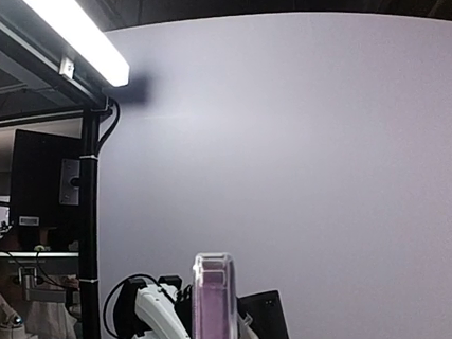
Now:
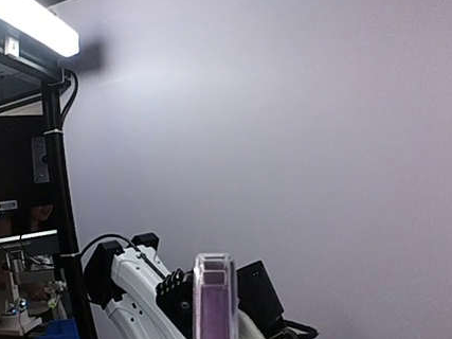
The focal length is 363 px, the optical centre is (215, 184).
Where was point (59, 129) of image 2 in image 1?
[95, 156]
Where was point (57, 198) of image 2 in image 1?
[84, 223]
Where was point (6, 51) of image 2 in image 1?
[62, 71]
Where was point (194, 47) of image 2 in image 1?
[238, 96]
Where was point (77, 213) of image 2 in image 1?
[101, 240]
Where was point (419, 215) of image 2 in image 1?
[431, 280]
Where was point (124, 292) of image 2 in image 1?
[147, 328]
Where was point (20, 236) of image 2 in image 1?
[37, 253]
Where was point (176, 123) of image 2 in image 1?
[212, 167]
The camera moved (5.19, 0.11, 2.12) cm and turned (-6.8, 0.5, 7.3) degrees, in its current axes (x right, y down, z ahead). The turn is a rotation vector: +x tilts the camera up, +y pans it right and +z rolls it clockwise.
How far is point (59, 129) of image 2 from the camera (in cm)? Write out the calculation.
Same point in image 1: (95, 156)
Lens distortion: too large to triangulate
Depth by eye ≈ 69.5 cm
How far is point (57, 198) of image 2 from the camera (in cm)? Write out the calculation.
Same point in image 1: (84, 223)
Lens distortion: too large to triangulate
Depth by eye ≈ 69.0 cm
